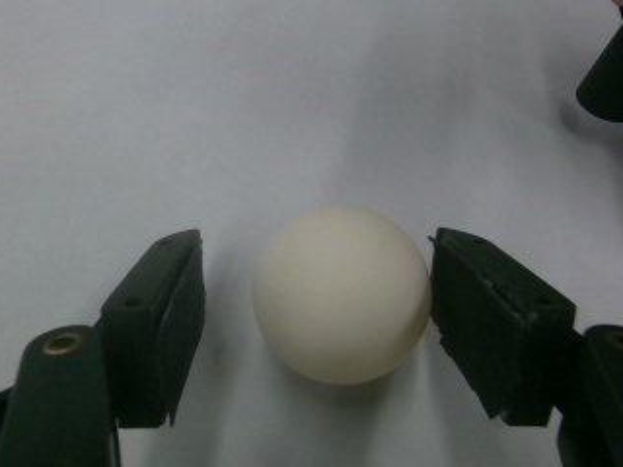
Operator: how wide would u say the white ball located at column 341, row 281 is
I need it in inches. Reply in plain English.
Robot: It's about 1.4 inches across.
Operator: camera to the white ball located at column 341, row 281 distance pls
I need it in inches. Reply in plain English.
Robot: Depth: 3.2 inches.
